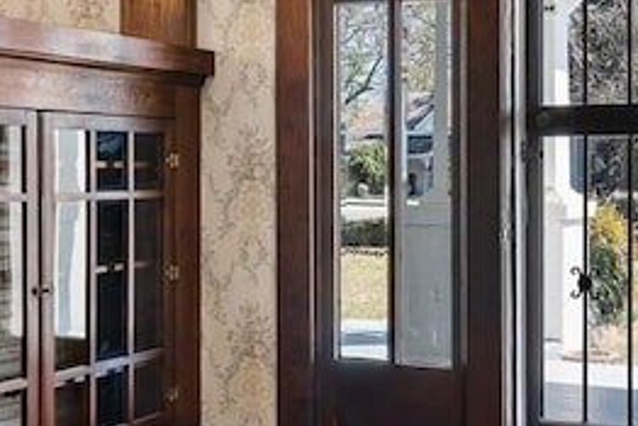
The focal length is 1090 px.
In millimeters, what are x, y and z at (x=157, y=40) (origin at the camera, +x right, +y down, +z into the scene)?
(-541, -586, 3738)

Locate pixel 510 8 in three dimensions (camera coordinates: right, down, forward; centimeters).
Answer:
(58, -62, 322)

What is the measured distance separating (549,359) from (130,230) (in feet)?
4.57

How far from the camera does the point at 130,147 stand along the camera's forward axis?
3507 mm

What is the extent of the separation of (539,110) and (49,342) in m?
1.60

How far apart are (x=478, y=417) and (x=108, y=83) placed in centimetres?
151

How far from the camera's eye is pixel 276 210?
361 centimetres

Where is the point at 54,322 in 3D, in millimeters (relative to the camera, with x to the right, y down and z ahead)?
(-754, 313, 3267)

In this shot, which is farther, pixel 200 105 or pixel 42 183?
pixel 200 105

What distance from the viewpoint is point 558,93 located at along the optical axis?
3.44 metres

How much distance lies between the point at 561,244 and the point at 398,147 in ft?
2.01

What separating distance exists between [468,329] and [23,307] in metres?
1.28

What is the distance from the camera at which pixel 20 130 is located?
122 inches

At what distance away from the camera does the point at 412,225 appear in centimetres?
346

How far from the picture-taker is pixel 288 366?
3.60 metres

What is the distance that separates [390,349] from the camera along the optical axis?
11.5 feet

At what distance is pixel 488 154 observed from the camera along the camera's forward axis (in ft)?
10.6

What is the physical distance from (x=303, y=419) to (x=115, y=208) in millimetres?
903

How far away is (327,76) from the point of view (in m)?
3.54
